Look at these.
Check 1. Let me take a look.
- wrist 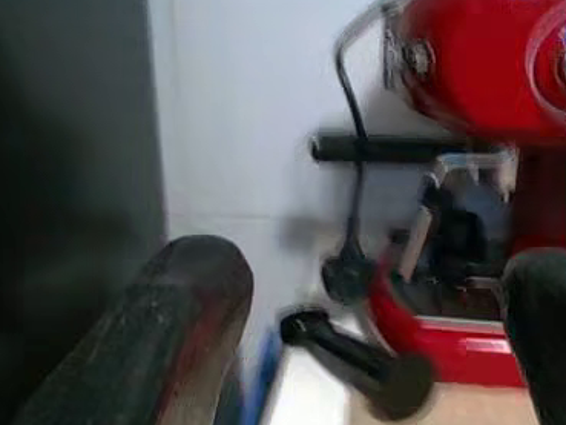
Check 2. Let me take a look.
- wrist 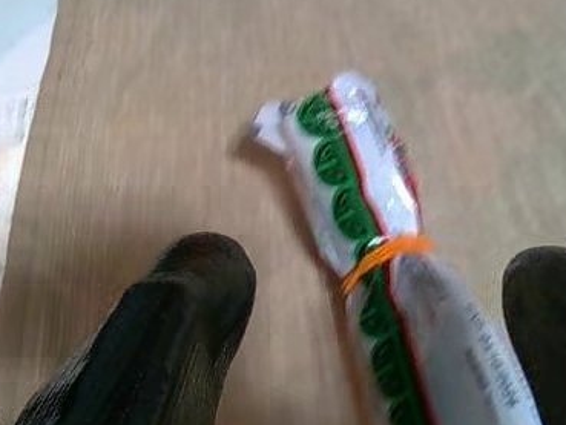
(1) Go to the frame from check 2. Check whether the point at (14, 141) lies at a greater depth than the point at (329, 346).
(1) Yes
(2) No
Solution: (1)
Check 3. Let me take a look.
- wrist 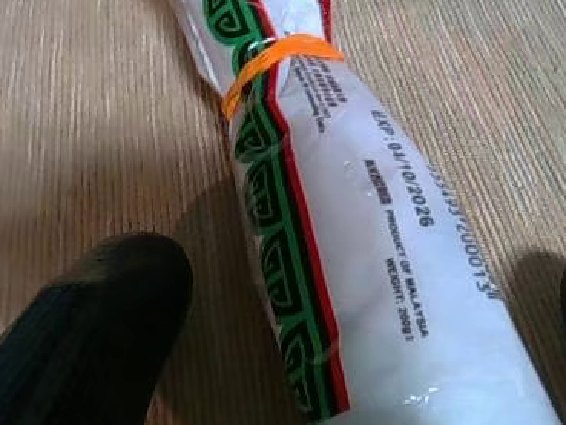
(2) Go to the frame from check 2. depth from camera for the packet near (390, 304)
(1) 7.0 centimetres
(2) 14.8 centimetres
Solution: (2)
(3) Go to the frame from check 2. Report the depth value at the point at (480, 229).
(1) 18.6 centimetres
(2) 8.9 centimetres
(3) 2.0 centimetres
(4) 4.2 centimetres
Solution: (1)
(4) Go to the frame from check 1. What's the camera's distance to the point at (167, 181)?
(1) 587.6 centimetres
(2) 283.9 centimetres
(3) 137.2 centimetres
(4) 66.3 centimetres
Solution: (4)
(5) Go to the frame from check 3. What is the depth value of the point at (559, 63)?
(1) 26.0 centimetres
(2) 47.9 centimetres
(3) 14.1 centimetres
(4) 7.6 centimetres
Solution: (3)
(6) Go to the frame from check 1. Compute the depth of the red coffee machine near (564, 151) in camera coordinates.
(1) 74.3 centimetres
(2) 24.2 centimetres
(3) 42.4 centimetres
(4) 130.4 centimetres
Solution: (3)
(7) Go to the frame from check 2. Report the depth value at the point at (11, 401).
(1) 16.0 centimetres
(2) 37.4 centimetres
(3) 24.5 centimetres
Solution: (1)
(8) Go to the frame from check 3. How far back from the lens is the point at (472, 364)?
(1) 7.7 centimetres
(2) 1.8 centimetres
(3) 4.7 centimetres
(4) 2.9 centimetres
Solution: (1)
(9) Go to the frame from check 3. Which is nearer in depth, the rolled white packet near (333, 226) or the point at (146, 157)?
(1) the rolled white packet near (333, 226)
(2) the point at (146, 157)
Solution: (1)
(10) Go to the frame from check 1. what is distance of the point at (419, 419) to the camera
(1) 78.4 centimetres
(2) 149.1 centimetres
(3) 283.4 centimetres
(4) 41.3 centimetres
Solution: (4)
